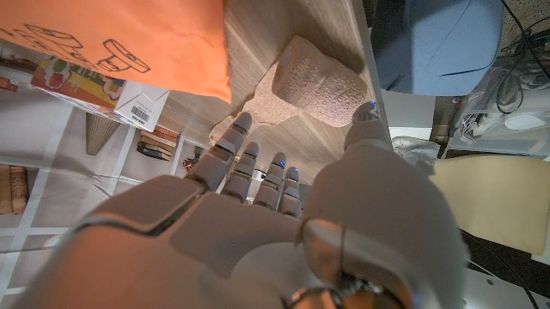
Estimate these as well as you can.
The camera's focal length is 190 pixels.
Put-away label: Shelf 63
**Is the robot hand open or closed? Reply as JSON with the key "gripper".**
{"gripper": "open"}

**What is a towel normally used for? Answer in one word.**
Drying

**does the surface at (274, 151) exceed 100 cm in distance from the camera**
No.

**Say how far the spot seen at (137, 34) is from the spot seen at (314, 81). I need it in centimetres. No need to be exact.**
Approx. 13 cm.

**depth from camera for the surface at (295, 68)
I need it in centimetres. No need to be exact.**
Approx. 15 cm.

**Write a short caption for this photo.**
Robot hand reaching over a cluttered wooden surface

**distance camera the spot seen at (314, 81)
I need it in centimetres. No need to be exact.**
Approx. 16 cm.

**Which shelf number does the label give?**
The label gives shelf 63.

